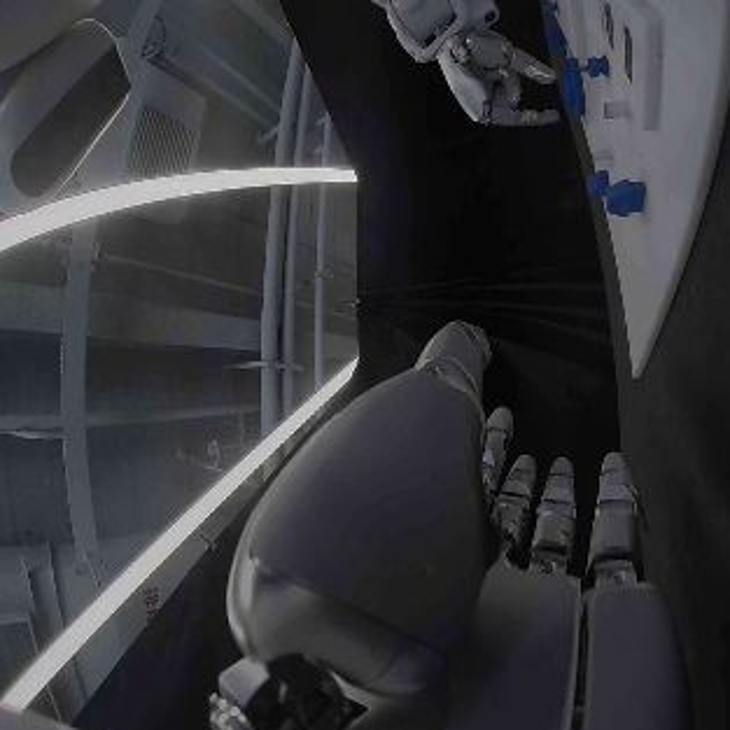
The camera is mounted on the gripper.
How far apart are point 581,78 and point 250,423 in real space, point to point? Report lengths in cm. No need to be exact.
about 273 cm
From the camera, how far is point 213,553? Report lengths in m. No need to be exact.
about 0.86 m
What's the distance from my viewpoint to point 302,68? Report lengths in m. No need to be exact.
about 2.55 m
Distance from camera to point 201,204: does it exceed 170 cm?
yes
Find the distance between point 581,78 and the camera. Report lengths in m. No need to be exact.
about 0.20 m
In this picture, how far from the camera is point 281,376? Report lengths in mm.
about 2455 mm
